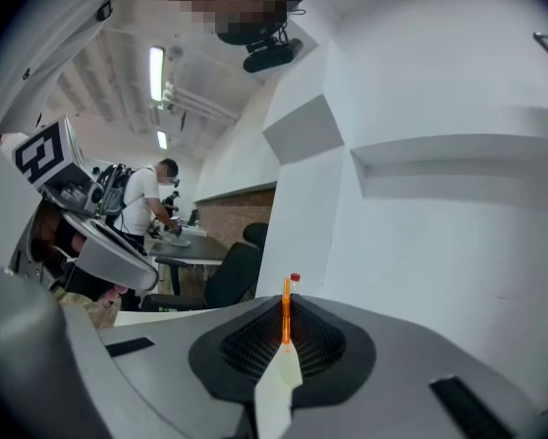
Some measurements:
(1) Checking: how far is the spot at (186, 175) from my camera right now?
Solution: approximately 406.9 centimeters
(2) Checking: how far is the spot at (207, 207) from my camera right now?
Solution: approximately 271.5 centimeters
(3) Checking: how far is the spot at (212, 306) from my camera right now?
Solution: approximately 82.1 centimeters
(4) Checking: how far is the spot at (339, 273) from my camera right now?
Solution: approximately 44.2 centimeters
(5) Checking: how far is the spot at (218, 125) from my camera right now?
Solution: approximately 250.3 centimeters
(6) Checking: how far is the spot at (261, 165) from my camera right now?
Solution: approximately 100.4 centimeters
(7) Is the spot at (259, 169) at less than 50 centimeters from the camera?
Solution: nope
